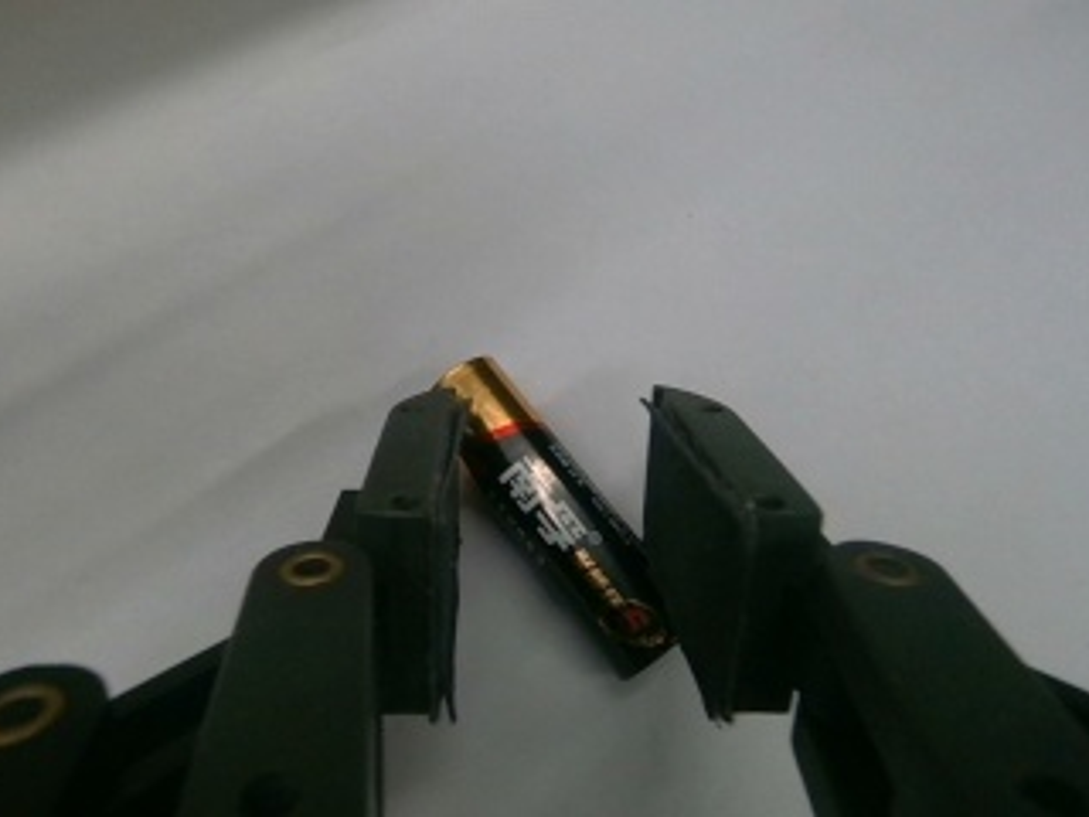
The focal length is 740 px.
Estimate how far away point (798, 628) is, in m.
0.071
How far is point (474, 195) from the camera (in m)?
0.141
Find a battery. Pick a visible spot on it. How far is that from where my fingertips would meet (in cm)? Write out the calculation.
Where the fingertips would meet: at (543, 458), depth ~ 11.4 cm
Battery: at (563, 522), depth ~ 10.7 cm
Forward = object depth - fingertip depth = 10.7 - 11.4 = -0.7 cm
Right of the fingertips ~ 0.2 cm
Down from the fingertips ~ 0.9 cm
Distance = sqrt(forward**2 + right**2 + down**2) = sqrt((-0.7)**2 + 0.2**2 + 0.9**2) = 1.2 cm
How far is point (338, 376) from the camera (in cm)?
12.2
